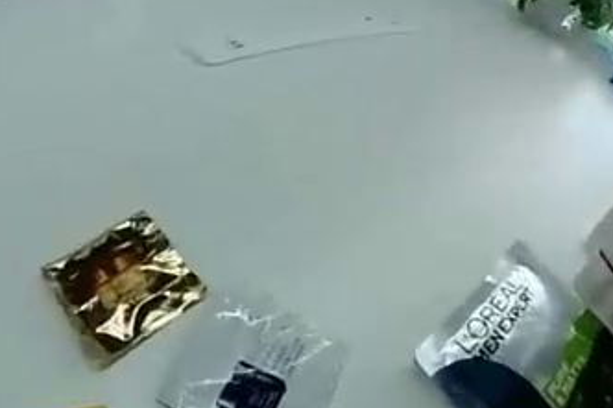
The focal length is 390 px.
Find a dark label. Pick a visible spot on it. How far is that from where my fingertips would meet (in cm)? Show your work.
Where the fingertips would meet: pixel (287, 396), depth ~ 12.4 cm
Dark label: pixel (253, 384), depth ~ 15.1 cm
Forward = object depth - fingertip depth = 15.1 - 12.4 = 2.7 cm
Right of the fingertips ~ -1.4 cm
Down from the fingertips ~ 0.6 cm
Distance = sqrt(forward**2 + right**2 + down**2) = sqrt(2.7**2 + (-1.4)**2 + 0.6**2) = 3.1 cm
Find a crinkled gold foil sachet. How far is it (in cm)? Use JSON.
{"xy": [124, 283], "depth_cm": 16.9}
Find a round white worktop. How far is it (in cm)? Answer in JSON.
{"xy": [307, 154], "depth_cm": 24.1}
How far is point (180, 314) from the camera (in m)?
0.165
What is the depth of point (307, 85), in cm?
29.5
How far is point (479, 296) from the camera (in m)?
0.190
